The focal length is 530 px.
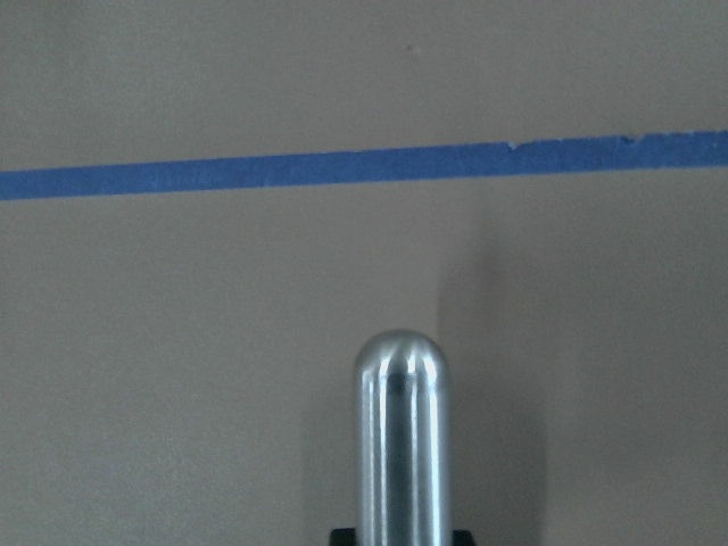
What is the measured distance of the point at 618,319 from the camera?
0.154 m

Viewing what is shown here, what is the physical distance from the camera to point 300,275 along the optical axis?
16.9cm

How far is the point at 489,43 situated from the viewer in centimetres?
15.3

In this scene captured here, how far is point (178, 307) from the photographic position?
0.580 feet

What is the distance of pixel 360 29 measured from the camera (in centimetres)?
15.9

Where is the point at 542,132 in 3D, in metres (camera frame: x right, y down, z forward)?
(0.051, -0.042, 0.153)

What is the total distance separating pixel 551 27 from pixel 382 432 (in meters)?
0.124

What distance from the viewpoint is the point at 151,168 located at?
6.85 inches

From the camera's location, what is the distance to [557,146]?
15.2 cm

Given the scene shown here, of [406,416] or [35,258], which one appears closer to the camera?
[406,416]

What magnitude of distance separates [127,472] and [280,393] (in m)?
0.065

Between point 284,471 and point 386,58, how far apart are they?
5.32 inches

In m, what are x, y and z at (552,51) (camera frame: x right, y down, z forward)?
(0.053, -0.064, 0.151)

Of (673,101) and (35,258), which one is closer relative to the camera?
(673,101)

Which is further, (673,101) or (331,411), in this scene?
(331,411)

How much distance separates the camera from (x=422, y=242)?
161 mm

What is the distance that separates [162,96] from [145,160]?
0.022m

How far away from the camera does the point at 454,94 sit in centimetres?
15.6

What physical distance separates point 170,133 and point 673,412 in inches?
6.95

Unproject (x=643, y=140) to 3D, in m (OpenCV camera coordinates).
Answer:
(0.078, -0.038, 0.149)

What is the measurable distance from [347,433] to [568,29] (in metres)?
0.138
